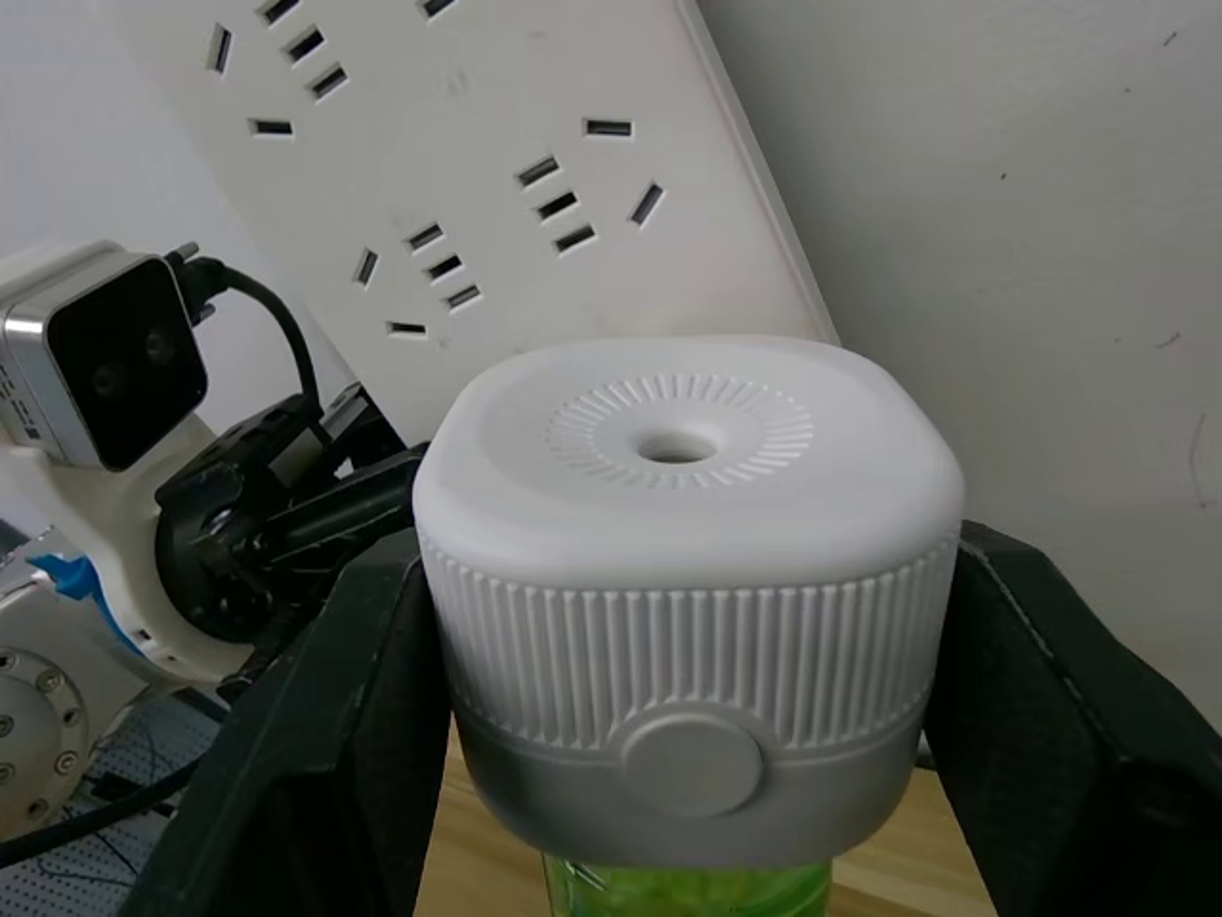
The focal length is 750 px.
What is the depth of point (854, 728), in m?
0.07
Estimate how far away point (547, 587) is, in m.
0.06
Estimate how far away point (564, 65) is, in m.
0.11
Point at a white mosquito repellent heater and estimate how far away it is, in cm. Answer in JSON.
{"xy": [688, 554], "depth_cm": 6.3}
